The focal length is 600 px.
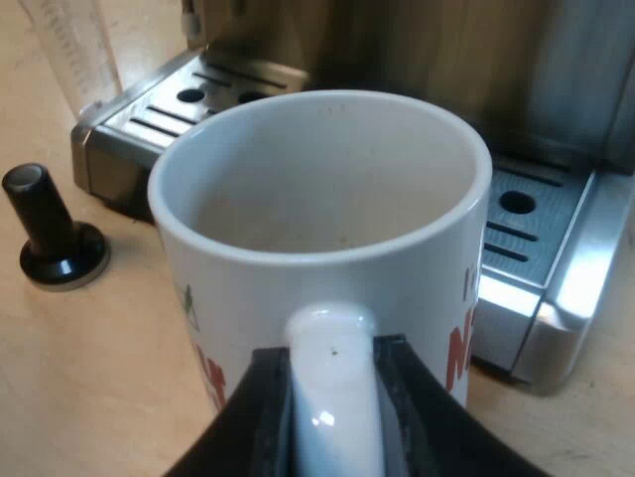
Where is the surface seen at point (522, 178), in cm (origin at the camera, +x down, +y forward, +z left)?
(-3.9, 33.8, -10.9)

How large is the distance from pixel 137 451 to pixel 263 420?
23.5 cm

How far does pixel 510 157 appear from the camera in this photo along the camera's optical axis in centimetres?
35.2

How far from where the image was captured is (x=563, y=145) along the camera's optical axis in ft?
1.152

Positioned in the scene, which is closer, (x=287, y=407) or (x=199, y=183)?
(x=287, y=407)

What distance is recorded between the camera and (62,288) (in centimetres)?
35.9

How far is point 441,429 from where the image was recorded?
3.08 inches

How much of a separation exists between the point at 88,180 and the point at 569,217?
0.953 ft

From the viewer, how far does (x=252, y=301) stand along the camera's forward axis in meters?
0.123

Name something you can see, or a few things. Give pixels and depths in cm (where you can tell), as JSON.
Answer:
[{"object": "measuring glass", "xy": [74, 49]}, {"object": "drip tray", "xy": [540, 234], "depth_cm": 30.8}, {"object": "mug", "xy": [327, 189], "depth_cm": 18.8}, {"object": "black knob", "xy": [55, 234], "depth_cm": 34.6}]

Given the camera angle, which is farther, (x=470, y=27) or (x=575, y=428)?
(x=470, y=27)

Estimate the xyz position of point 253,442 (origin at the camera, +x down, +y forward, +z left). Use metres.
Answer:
(0.025, 0.078, 0.009)

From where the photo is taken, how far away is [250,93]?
15.84 inches

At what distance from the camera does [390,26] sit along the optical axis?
35.5 cm

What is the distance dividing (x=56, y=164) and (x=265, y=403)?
1.357 ft

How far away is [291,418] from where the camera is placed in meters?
0.098

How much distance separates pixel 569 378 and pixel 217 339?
237 millimetres

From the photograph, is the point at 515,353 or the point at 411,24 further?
the point at 411,24
